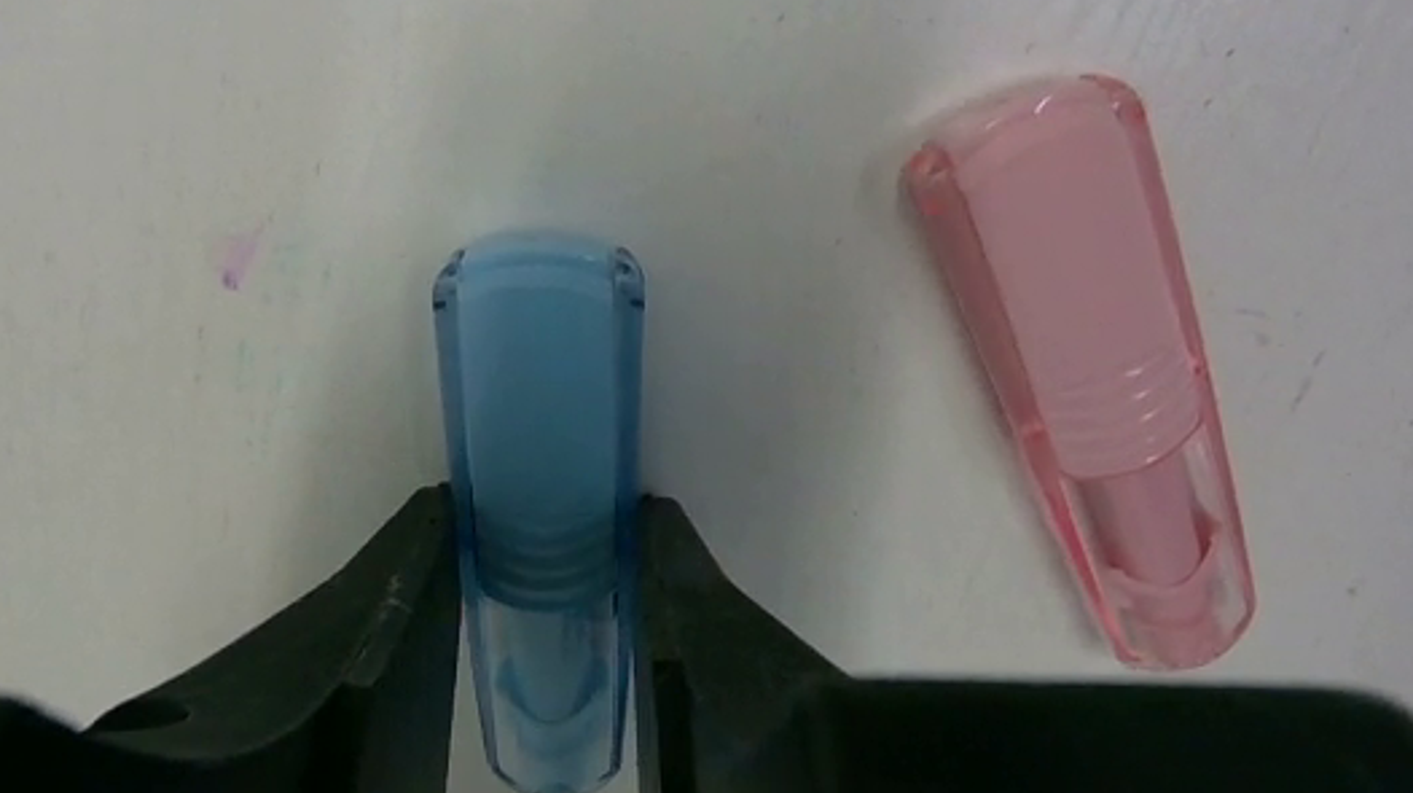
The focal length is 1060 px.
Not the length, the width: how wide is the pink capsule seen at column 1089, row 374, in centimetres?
2.5
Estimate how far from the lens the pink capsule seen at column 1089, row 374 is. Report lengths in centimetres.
12.9
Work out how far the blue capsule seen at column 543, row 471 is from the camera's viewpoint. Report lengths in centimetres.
13.0
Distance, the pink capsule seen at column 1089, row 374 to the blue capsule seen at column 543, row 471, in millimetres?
68
